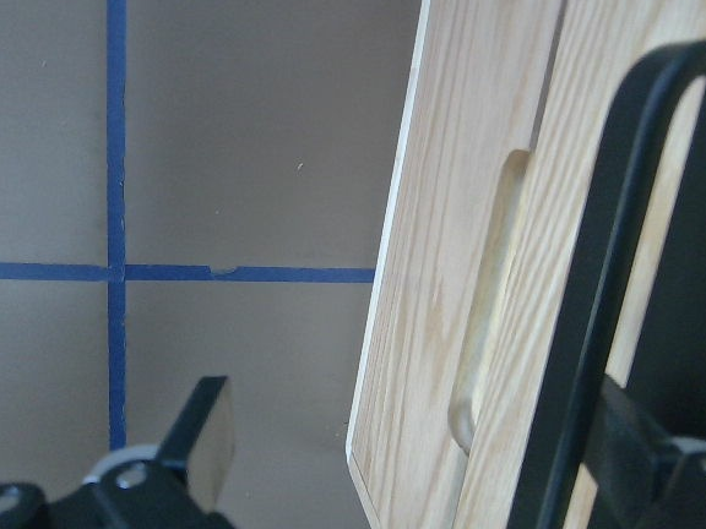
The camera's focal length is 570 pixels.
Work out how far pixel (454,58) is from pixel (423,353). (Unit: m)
0.150
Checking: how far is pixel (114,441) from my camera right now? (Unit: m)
0.371
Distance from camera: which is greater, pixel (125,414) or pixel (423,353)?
pixel (125,414)
